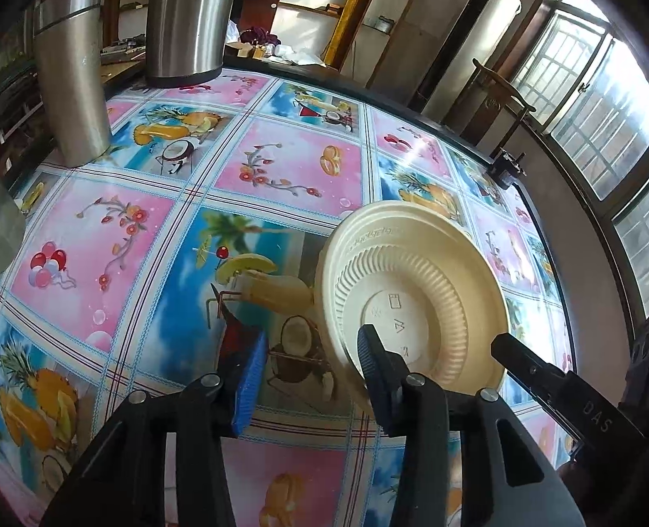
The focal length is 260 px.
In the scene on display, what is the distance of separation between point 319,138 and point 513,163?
407 millimetres

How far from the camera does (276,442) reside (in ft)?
0.373

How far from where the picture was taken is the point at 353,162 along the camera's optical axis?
0.837ft

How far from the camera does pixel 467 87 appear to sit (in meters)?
1.042

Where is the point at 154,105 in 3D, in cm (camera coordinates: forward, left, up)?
(21.9, 20.5, 19.6)

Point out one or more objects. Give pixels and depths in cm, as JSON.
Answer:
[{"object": "counter", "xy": [283, 158], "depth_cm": 22.5}]

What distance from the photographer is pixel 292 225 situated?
189mm

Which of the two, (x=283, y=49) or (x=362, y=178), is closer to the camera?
(x=362, y=178)

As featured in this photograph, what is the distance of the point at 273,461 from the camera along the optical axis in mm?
107

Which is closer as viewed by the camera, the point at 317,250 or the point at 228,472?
the point at 228,472

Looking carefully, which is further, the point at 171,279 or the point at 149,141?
the point at 149,141

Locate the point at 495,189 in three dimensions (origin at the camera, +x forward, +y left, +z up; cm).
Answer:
(38.6, -32.0, 13.6)

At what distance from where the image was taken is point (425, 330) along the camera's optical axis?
17.6cm

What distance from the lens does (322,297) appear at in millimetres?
111

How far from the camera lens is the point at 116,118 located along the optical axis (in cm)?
19.1

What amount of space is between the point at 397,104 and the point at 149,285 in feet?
1.603

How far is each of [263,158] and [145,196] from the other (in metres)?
0.112

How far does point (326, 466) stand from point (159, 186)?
231mm
